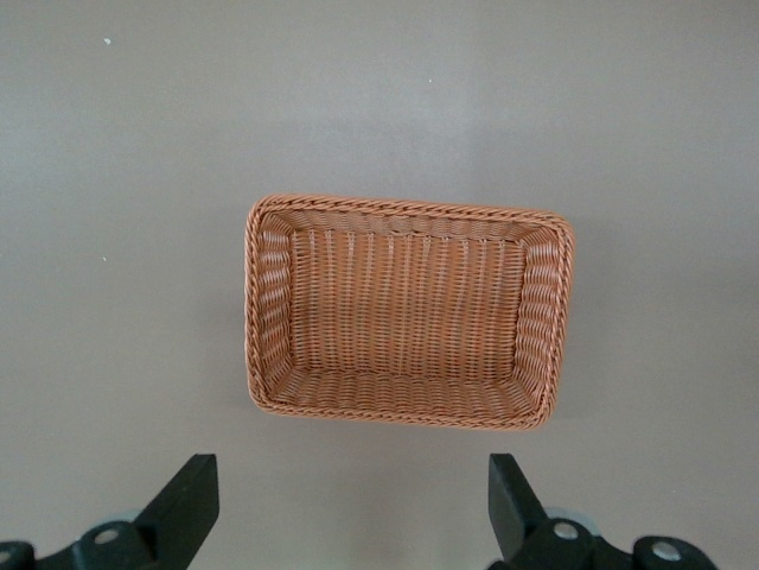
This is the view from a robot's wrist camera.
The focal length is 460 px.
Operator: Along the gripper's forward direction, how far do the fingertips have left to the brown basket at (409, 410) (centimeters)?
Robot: About 34.1 centimeters.
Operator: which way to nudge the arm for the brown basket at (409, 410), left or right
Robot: Right.
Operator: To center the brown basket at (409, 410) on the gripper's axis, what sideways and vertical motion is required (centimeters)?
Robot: 3.9 centimeters to the right, 10.2 centimeters down.
